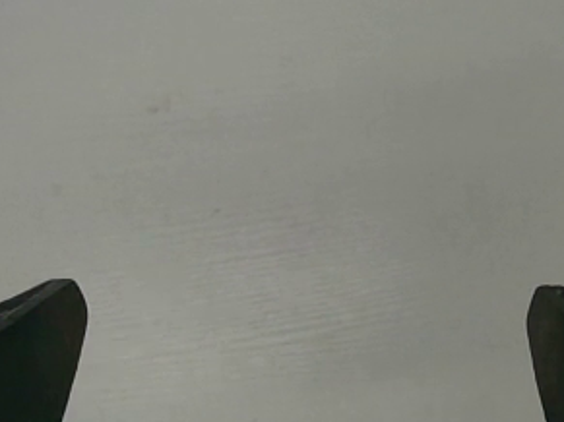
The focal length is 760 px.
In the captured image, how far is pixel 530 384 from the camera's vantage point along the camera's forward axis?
0.35 m

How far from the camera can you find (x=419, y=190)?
37.5cm

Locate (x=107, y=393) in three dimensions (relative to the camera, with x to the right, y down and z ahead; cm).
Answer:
(-7.8, 8.3, 34.6)

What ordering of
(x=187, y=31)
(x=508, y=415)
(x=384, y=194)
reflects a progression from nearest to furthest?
1. (x=508, y=415)
2. (x=384, y=194)
3. (x=187, y=31)

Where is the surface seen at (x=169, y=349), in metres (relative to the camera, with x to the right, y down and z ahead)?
(-0.051, 0.064, 0.352)

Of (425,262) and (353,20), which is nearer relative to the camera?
(425,262)

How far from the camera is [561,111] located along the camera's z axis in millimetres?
387

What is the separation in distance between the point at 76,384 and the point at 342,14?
0.23 metres

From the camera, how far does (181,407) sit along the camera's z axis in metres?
0.34

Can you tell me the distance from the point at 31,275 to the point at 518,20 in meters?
0.28

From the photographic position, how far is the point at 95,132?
1.253 ft

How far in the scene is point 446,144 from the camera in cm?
38.1

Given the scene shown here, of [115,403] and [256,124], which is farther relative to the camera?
[256,124]

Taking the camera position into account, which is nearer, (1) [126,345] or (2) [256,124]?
(1) [126,345]

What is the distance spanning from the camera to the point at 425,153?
0.38 meters

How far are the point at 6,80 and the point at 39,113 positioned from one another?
0.083 ft

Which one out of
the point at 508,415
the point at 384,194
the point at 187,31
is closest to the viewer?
the point at 508,415

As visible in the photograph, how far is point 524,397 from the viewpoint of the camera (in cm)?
34.7

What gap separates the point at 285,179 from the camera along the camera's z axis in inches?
14.79

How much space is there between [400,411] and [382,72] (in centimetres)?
17.1

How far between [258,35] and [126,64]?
0.07 metres

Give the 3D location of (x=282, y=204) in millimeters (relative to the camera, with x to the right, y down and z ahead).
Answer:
(1, -3, 372)

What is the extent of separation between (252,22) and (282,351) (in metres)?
0.17
